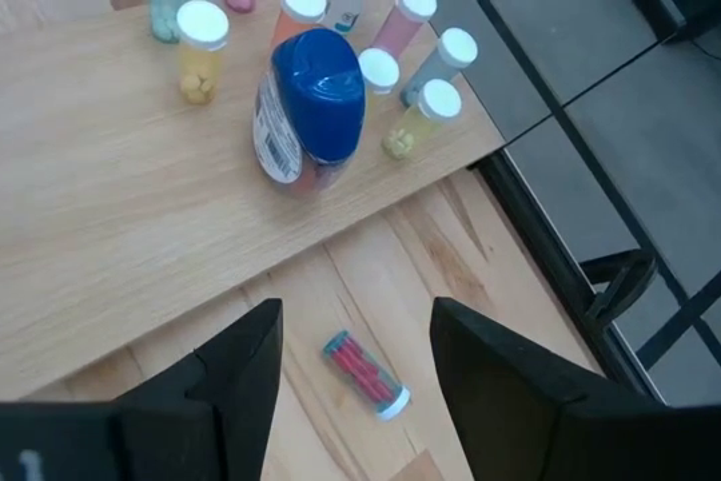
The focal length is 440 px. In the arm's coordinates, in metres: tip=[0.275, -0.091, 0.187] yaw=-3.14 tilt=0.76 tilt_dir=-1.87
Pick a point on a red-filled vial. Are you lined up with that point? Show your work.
Red-filled vial: at (362, 372)
Going straight down, the gripper lands at: (262, 366)
Gap right in the picture ≈ 0.073 m
Gap up in the picture ≈ 0.001 m
Picture right, in the arm's axes = (cos(yaw), sin(yaw)) = (cos(-3.14), sin(-3.14)) = (-1.000, -0.002)
Picture up, in the arm's axes = (-sin(yaw), cos(yaw)) = (0.002, -1.000)
Move = gap right · picture right + gap up · picture up = 0.073 · (-1.000, -0.002) + 0.001 · (0.002, -1.000) = (-0.073, -0.001) m
Target = tip + move = (0.275, -0.091) + (-0.073, -0.001) = (0.202, -0.092) m
Distance to move = √((-0.073)² + (-0.001)²) = 0.073 m
Lined up (within 0.02 m)? 0.073 ≥ 0.02, so no
